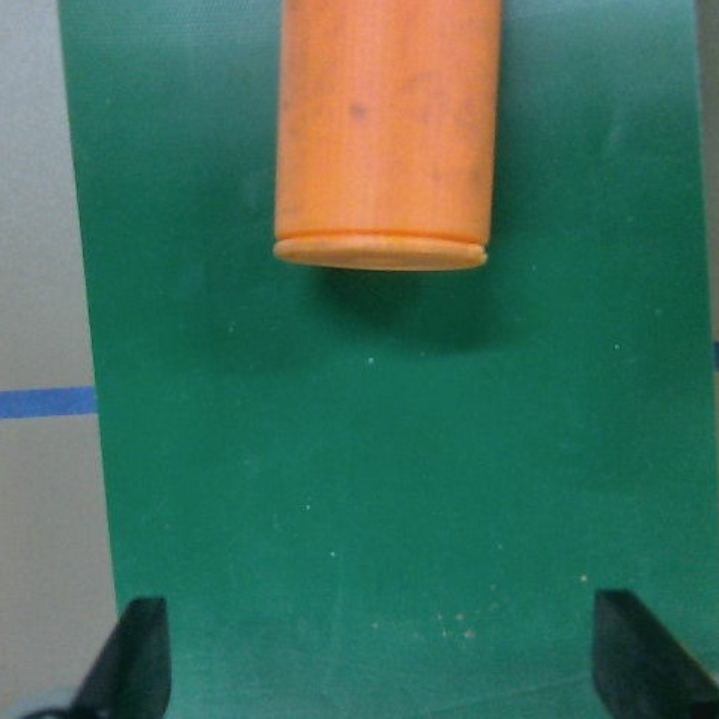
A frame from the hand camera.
Operator: In the gripper frame, how far must I translate up or down so I'm aligned with the orange cylinder?
Robot: 11.3 cm up
Operator: Depth estimate for the orange cylinder, please.
Robot: 13.2 cm
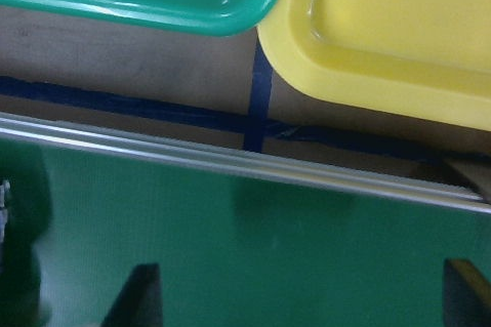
Operator: In the gripper frame, how far must I translate up or down so I'm aligned with the yellow tray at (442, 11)?
Robot: 9.2 cm up
Operator: Depth estimate for the yellow tray, please.
Robot: 22.5 cm
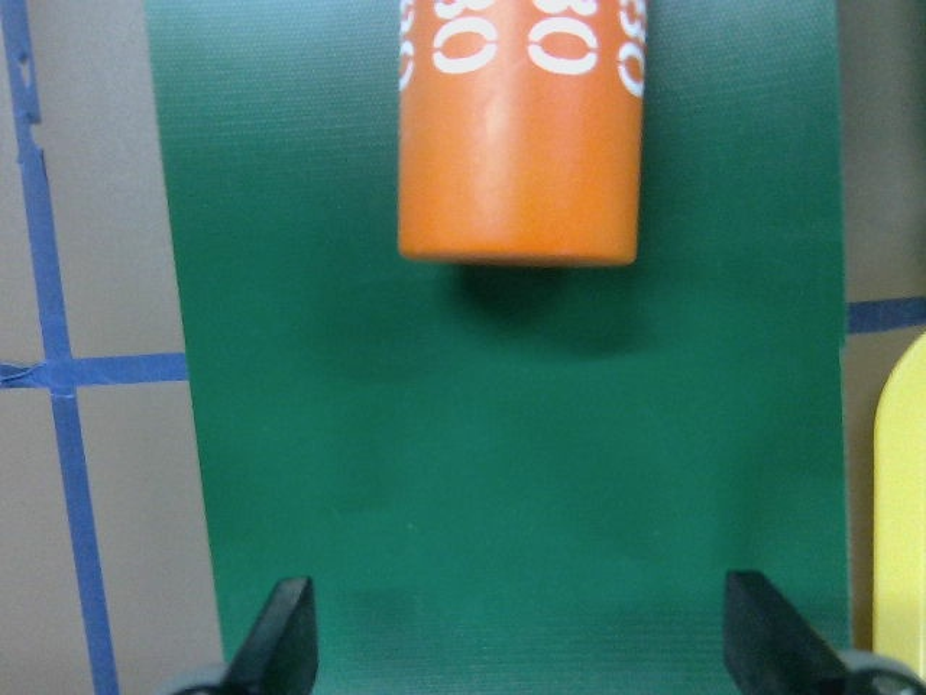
Operator: In the gripper frame, how far must I translate up or down so I'm aligned with the orange cylinder?
Robot: 10.6 cm up
Operator: Depth estimate for the orange cylinder, please.
Robot: 11.5 cm
